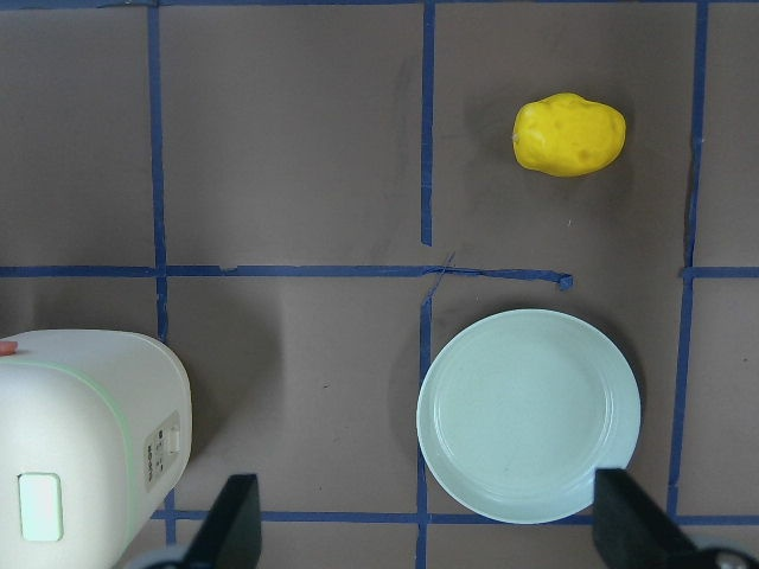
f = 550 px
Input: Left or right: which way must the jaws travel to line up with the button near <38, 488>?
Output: Left
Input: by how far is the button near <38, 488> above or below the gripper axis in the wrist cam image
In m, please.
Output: Down by 0.086 m
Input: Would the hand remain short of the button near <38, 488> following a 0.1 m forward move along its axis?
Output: Yep
